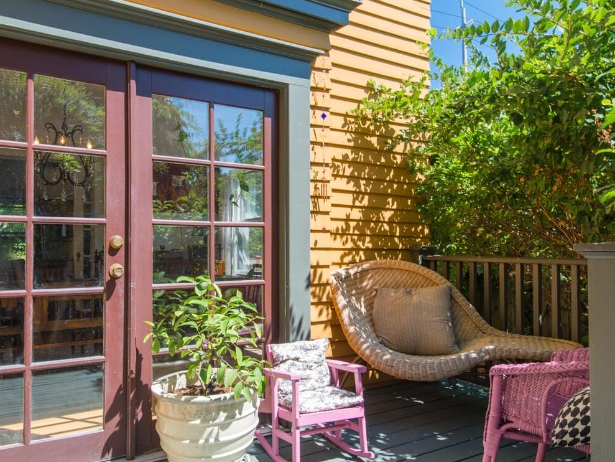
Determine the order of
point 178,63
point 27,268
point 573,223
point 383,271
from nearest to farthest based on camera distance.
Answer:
point 27,268, point 178,63, point 573,223, point 383,271

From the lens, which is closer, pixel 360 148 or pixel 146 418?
pixel 146 418

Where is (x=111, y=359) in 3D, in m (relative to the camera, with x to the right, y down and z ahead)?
(-1.01, 0.66, 2.51)

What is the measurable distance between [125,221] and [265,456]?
1461 millimetres

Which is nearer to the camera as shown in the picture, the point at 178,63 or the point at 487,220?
the point at 178,63

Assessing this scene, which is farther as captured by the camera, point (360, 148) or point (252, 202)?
point (360, 148)

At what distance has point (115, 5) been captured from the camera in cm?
251

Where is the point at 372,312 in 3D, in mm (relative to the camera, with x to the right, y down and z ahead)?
(472, 592, 3683)

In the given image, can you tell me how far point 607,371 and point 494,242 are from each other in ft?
7.86

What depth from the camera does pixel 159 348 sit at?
243cm

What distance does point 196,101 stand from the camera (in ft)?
9.52

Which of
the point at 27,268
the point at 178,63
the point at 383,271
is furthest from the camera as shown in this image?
the point at 383,271

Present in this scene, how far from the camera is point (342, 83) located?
3.81 m

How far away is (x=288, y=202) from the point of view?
10.5ft

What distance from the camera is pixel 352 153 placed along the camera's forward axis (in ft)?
12.6

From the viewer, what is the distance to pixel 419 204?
426 cm

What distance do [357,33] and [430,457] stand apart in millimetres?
3000

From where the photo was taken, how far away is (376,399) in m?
3.62

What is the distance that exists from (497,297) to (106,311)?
9.80 ft

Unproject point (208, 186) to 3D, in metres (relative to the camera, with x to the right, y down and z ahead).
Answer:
(-0.59, -0.26, 2.94)

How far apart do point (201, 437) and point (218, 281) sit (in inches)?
37.8

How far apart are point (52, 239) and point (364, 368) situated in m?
1.73

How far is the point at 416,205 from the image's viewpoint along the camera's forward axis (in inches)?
168
